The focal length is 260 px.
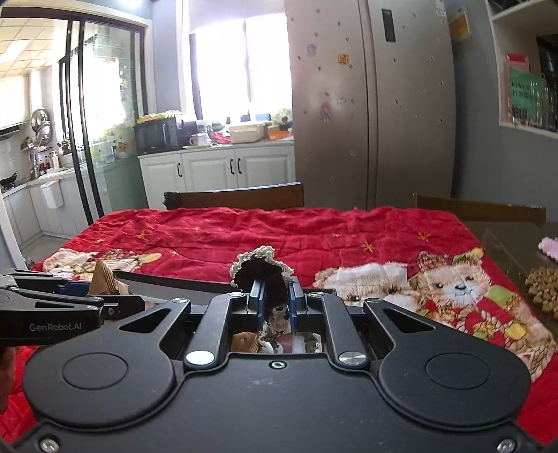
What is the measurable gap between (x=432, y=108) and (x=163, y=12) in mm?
2473

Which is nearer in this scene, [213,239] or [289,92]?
[213,239]

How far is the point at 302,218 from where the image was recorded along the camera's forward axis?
551 mm

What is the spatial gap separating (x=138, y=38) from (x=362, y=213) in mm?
2607

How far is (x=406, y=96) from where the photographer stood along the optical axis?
1.12 meters

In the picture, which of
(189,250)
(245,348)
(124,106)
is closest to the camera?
(245,348)

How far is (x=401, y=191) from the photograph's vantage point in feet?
4.28

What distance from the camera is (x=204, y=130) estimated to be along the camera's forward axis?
2.02 metres

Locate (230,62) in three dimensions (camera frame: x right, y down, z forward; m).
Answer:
(-0.418, -1.395, 1.982)

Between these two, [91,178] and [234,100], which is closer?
[91,178]

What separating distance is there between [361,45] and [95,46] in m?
2.04

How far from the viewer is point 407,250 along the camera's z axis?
398mm

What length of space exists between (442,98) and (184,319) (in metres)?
1.51

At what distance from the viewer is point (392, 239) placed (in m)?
0.43

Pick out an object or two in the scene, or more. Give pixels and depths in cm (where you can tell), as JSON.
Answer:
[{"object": "wooden bead mat", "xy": [544, 289]}, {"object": "packet", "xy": [103, 281], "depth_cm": 16.9}]

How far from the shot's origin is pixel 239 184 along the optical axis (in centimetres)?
186.9

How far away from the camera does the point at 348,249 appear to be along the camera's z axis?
0.43 m

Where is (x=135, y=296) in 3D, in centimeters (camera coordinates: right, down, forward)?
(-11.4, 6.3, 18.1)
